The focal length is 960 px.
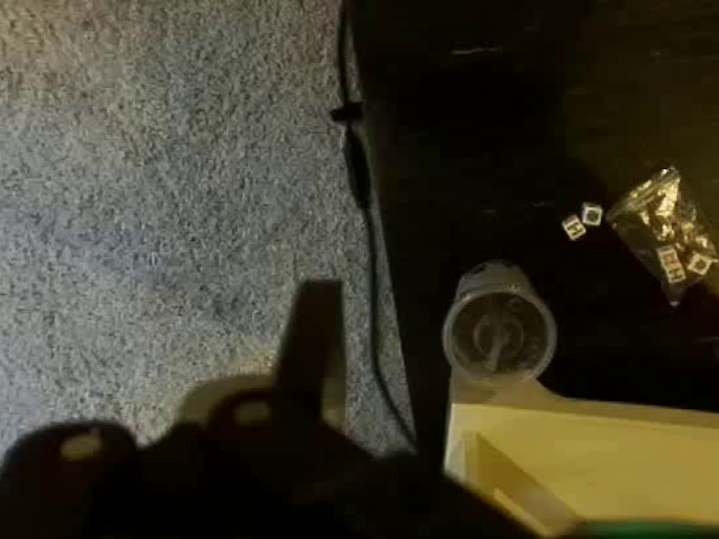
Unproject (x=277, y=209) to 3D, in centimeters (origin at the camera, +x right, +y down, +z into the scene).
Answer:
(-11.7, -8.8, 139.5)

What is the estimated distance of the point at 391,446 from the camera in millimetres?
1474

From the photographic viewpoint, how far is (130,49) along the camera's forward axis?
53.26 inches

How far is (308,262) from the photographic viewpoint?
1.414 m

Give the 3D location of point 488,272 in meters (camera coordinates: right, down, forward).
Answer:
(0.116, 0.002, 0.852)

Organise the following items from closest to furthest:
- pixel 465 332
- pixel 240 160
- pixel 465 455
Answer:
pixel 465 332 → pixel 465 455 → pixel 240 160

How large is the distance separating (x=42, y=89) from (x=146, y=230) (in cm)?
24.5

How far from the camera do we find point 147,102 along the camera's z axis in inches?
54.03

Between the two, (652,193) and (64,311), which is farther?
(64,311)

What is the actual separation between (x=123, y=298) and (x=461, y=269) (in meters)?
0.689

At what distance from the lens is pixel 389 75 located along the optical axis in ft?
2.916

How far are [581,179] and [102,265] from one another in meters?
0.811

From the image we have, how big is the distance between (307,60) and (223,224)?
271mm

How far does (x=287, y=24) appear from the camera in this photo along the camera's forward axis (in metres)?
1.313

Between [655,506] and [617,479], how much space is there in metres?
0.046

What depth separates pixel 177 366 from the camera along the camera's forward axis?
4.880 feet

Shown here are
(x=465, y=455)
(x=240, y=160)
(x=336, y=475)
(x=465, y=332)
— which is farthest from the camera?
(x=240, y=160)

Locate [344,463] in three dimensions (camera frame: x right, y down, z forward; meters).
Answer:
(-0.001, 0.020, 0.104)

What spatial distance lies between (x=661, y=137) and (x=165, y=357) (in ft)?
2.865

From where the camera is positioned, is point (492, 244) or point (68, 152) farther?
point (68, 152)

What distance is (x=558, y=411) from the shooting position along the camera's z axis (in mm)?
898

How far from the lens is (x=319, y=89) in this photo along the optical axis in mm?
1335

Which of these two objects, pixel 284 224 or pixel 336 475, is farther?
pixel 284 224
